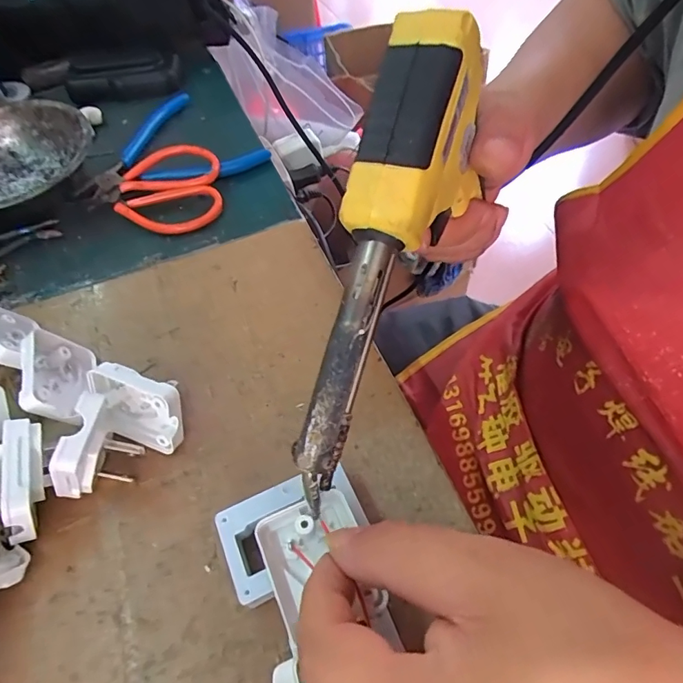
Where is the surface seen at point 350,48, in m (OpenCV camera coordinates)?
(0.023, -0.776, 1.237)

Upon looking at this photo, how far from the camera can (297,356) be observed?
274 mm

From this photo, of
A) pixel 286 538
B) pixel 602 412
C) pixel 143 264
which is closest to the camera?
pixel 286 538

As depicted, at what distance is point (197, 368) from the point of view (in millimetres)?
270

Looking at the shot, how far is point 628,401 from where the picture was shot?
222mm

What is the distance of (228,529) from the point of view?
0.204m

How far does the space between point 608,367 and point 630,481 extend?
0.061 m

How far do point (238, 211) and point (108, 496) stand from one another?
21.5 cm

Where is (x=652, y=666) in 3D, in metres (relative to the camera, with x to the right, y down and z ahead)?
(0.077, 0.081, 0.116)

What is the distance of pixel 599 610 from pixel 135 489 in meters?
0.201

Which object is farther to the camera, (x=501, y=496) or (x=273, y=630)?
(x=501, y=496)

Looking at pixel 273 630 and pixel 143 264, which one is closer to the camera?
pixel 273 630

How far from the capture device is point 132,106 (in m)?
0.452

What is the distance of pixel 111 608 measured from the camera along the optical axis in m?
0.202

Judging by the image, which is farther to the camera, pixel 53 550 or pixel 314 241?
pixel 314 241

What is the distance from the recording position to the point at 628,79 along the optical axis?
339mm

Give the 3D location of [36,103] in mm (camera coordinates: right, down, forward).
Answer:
(-245, -191, 375)

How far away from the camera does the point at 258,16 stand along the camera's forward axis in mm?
563

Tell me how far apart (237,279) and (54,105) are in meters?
0.226

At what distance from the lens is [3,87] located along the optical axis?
467mm

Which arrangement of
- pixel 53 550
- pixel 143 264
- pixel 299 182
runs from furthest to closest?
pixel 299 182
pixel 143 264
pixel 53 550

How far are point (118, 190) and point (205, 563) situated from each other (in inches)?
11.06

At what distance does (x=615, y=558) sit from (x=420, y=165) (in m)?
0.229
